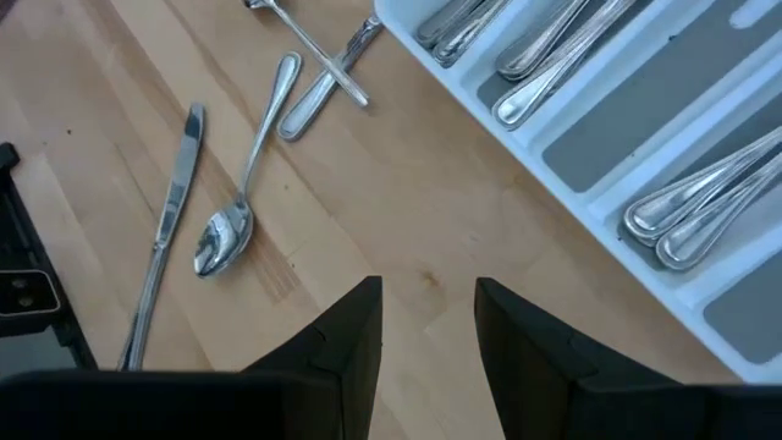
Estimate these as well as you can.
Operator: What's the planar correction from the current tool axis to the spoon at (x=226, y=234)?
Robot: left 5.0 inches, then down 2.0 inches
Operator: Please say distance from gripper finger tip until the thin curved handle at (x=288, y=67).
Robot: 10.0 inches
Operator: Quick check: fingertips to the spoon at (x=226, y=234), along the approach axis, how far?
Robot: 6.4 inches
